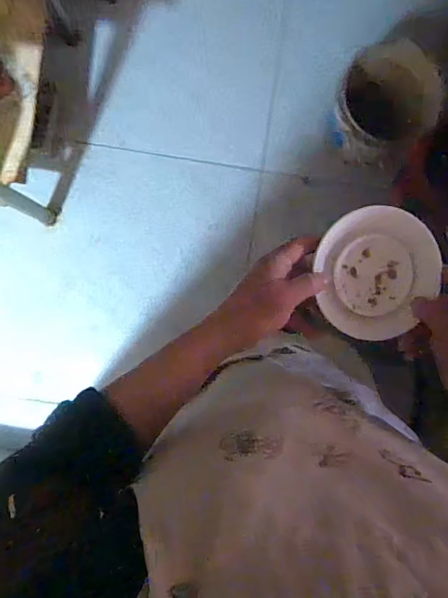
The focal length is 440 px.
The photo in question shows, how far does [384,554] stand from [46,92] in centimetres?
144.4

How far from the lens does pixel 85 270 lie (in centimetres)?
146.2

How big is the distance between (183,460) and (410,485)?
6.35 inches

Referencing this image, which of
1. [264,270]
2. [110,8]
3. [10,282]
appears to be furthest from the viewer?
[10,282]

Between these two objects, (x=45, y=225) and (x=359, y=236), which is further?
(x=45, y=225)

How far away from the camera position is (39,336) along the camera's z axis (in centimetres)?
149.4

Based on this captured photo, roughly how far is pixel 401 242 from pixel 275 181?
0.96 m

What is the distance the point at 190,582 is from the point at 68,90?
1.43 m

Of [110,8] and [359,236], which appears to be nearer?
[359,236]

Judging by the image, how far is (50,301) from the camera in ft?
4.88

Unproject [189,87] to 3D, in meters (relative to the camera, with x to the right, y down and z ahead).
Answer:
(-0.105, -0.644, 1.367)

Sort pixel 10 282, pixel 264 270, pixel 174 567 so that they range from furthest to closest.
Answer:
pixel 10 282 > pixel 264 270 > pixel 174 567

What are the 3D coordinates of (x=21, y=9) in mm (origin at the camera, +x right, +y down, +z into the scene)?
(-495, -706, 1101)

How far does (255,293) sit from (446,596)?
27.9 cm

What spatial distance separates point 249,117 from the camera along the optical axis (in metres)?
1.34

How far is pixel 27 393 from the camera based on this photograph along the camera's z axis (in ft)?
4.89

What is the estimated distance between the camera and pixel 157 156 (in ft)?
4.60

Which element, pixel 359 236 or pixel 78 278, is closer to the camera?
pixel 359 236

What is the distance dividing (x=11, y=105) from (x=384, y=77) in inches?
37.42

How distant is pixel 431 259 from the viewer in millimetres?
463

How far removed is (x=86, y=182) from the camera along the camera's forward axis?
1.40m

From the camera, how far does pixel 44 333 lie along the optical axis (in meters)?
1.50

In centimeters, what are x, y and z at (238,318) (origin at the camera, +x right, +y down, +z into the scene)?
(1.5, 2.0, 44.2)
